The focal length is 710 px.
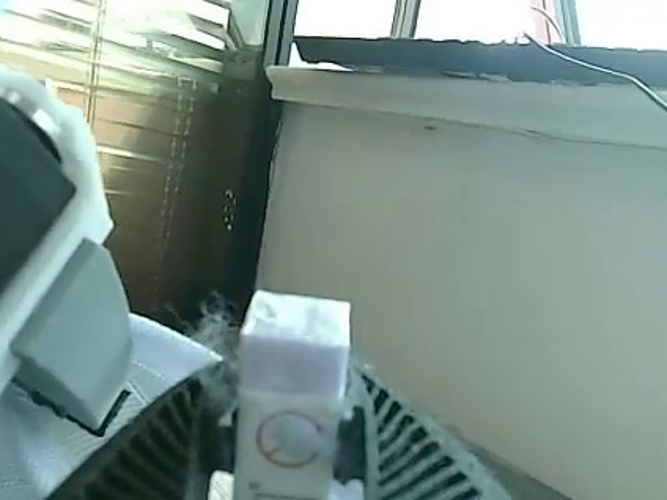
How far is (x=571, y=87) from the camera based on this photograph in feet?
1.464

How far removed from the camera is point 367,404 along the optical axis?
0.115 metres

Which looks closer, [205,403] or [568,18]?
[205,403]

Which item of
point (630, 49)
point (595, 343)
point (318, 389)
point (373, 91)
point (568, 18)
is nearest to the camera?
point (318, 389)

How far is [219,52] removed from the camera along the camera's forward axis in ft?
2.349

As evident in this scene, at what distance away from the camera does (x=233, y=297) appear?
2.488 feet

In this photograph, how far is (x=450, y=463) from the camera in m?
0.100

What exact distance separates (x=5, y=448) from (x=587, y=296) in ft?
1.244

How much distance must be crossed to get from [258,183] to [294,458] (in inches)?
25.12

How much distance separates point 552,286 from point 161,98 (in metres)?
0.412

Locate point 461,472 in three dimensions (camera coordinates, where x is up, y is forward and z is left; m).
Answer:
(-0.031, 0.098, -0.018)

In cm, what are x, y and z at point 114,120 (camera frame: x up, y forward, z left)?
(12.2, 66.5, 20.6)

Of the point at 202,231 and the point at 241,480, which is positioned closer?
the point at 241,480

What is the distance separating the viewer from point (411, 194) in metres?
0.594

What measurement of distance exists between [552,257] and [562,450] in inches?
5.22

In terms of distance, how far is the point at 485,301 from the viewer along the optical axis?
53.9 centimetres

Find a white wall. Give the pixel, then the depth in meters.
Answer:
(560, 310), 0.491 meters

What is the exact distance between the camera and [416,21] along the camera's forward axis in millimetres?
841
